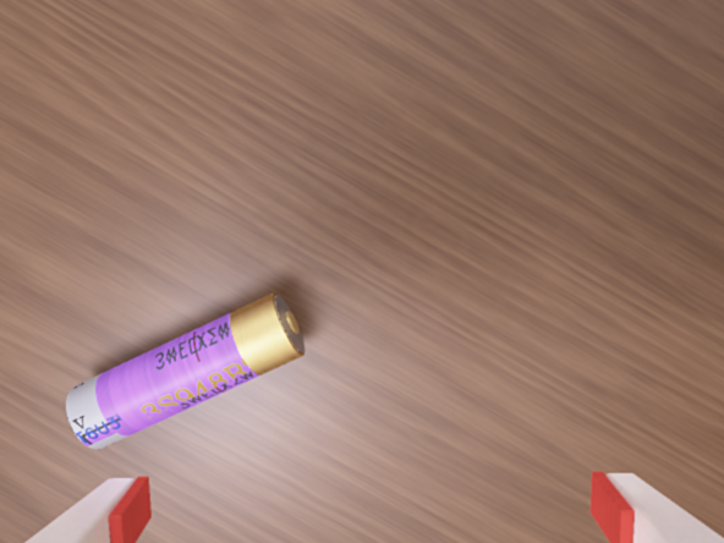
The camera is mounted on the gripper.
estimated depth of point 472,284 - 195 millimeters
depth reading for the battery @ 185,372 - 179 millimeters
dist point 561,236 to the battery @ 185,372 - 120 millimeters
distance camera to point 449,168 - 190 millimeters
